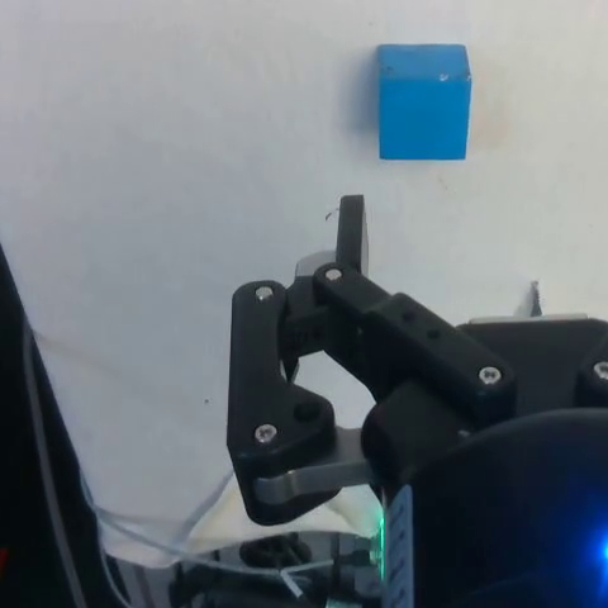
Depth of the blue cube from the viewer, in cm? about 42.4 centimetres
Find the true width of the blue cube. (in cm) about 5.1 centimetres
